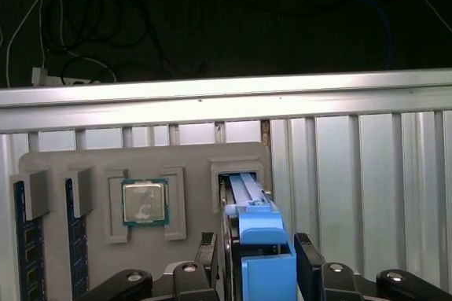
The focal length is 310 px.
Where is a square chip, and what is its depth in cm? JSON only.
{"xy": [143, 196], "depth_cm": 24.7}
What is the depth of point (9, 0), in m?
1.080
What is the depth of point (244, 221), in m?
0.123
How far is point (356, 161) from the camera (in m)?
0.278
